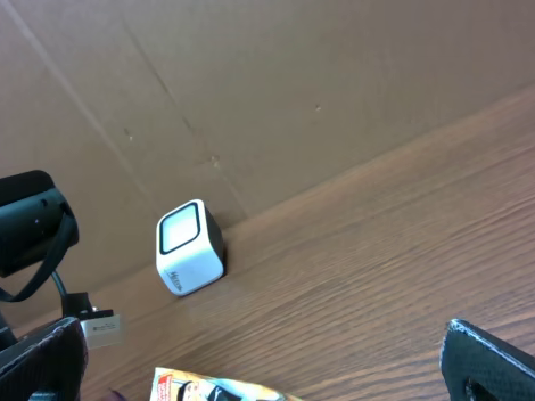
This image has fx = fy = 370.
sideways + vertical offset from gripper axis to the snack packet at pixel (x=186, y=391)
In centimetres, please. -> left by 5.9 cm, down by 17.7 cm
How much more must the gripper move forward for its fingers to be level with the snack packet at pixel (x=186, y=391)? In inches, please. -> about 4.9 in
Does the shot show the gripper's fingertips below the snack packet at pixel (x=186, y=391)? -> no
